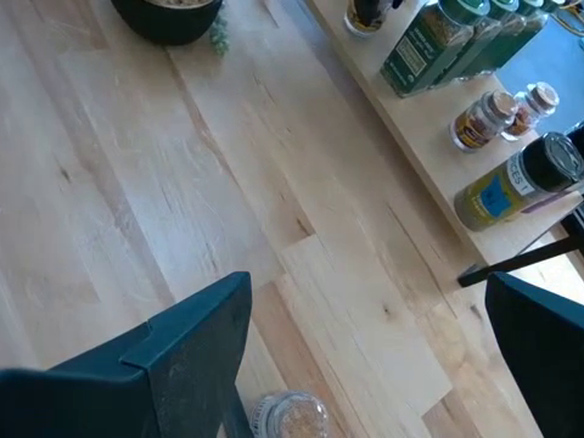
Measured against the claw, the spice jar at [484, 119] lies right.
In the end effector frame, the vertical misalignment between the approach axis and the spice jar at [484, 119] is 1.3 cm up.
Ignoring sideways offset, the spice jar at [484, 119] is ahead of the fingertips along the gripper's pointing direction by 29.4 cm.
